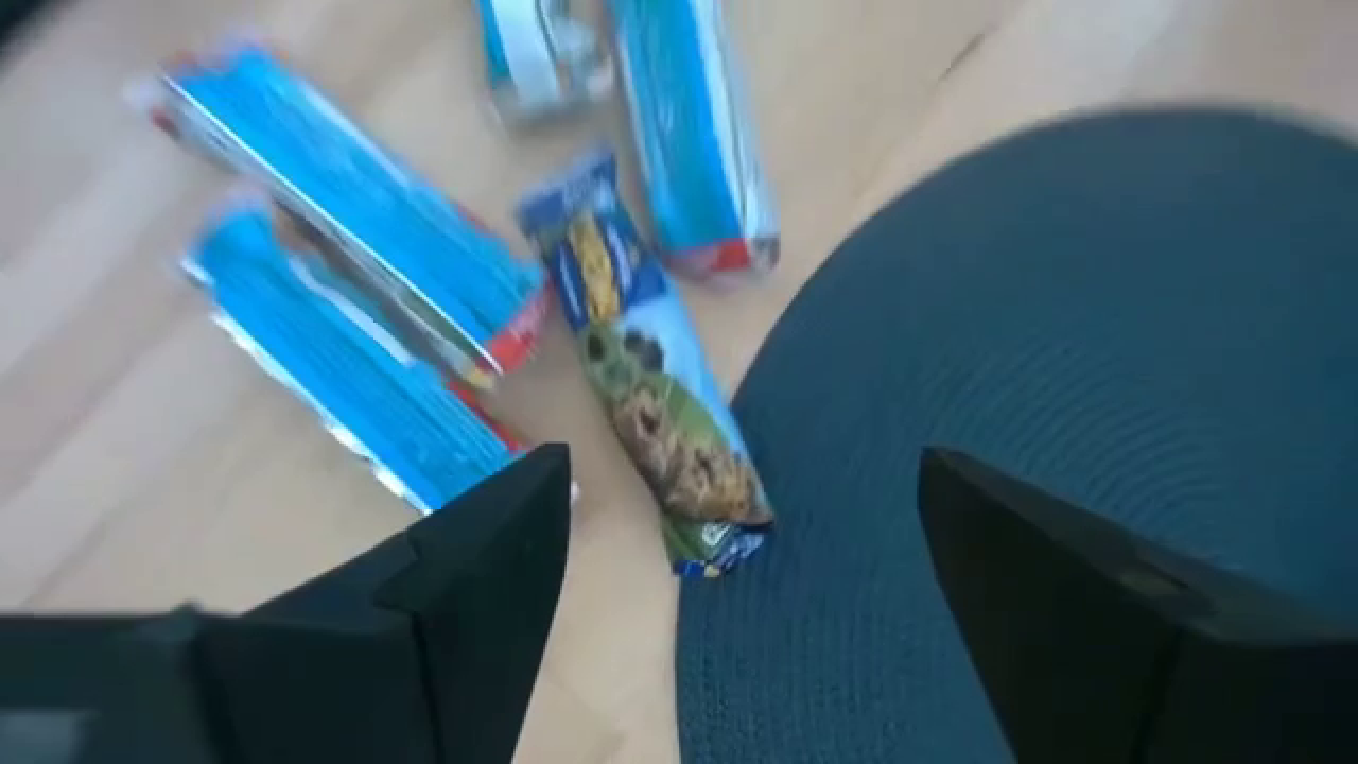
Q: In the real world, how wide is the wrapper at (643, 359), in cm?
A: Just about 3.3 centimeters.
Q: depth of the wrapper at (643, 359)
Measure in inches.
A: It's roughly 7.9 inches from the lens.
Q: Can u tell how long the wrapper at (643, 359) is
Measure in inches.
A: That's around 5.1 inches.
